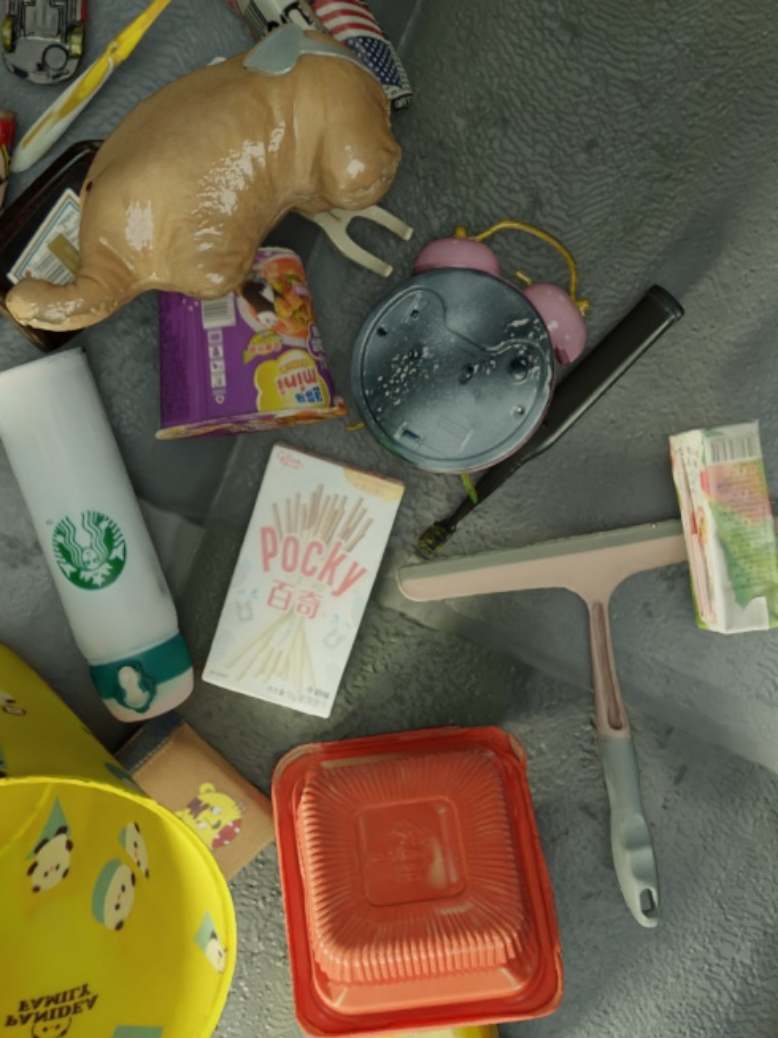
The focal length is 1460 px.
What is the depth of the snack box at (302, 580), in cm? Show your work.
Opposite edges: (339, 463), (264, 701)
True size ≈ 15.5 cm
Size in pixels = √((339 − 264)² + (701 − 463)²) = 250 px
Distance from the camera = focal length × true size ÷ size in pixels = 1460 × 15.5 ÷ 250 = 90.5 cm
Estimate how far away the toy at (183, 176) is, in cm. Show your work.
Opposite edges: (6, 307), (409, 228)
True size ≈ 21.8 cm
Size in pixels = √((409 − 6)² + (307 − 228)²) = 411 px
Distance from the camera = focal length × true size ÷ size in pixels = 1460 × 21.8 ÷ 411 = 77.4 cm
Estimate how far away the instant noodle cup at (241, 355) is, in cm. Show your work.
Opposite edges: (262, 248), (262, 430)
True size ≈ 10.6 cm
Size in pixels = 430 − 248 = 182 px
Distance from the camera = focal length × true size ÷ size in pixels = 1460 × 10.6 ÷ 182 = 85.0 cm
